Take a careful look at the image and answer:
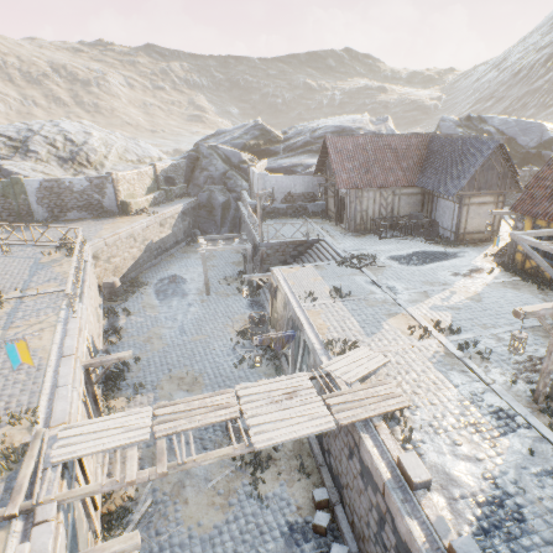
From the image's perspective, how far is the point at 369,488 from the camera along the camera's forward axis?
9143mm

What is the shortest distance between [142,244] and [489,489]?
2759 centimetres

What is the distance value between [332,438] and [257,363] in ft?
13.6

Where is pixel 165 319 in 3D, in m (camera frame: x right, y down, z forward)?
(-6.11, 2.47, 22.95)

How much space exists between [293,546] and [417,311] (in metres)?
9.29

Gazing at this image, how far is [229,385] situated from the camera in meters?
16.9

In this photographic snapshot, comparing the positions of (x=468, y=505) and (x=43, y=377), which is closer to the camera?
(x=468, y=505)

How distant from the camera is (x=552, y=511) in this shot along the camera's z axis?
697 cm

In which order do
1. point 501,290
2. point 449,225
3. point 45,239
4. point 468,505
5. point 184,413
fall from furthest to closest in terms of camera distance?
1. point 45,239
2. point 449,225
3. point 501,290
4. point 184,413
5. point 468,505

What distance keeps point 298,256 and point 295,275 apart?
20.2 ft

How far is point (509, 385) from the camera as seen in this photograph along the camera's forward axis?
10.6 meters

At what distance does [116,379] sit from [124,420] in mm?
8093

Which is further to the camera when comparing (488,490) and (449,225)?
(449,225)

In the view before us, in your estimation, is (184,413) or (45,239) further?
(45,239)

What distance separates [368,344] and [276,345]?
3417 millimetres

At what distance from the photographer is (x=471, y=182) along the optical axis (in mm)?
21944

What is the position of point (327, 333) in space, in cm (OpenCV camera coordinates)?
(186, 205, 1399)

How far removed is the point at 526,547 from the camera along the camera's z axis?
6404mm

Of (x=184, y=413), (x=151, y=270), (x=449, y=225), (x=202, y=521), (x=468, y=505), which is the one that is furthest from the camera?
(x=151, y=270)

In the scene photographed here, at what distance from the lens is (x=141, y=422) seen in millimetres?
9905

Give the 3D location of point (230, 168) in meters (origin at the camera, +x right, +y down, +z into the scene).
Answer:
(-4.13, -10.16, 39.07)

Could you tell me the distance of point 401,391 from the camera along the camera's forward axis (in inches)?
421

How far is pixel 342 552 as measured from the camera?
31.0ft
